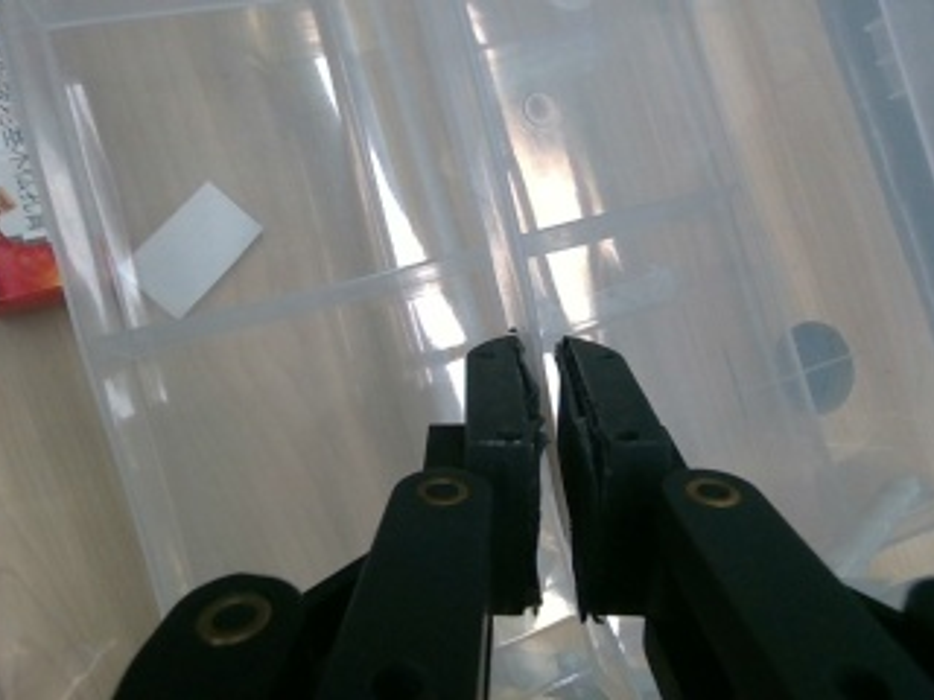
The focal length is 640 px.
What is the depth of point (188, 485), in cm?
25.2
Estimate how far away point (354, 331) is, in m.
0.279
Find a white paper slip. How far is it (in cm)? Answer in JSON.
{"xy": [199, 249], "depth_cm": 26.4}
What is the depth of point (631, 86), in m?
0.323
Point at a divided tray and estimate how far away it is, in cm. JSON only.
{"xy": [596, 220], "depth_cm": 30.9}
